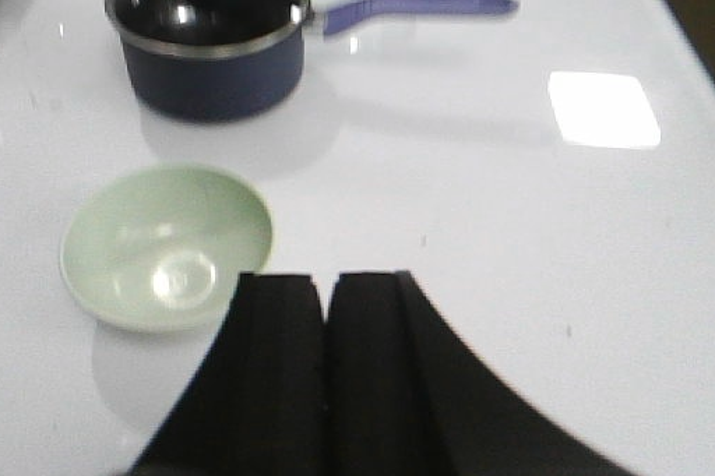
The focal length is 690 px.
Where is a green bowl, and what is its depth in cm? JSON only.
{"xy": [159, 244], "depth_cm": 50.6}
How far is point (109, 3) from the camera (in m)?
0.57
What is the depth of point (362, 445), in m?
0.08
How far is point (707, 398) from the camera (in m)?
0.44
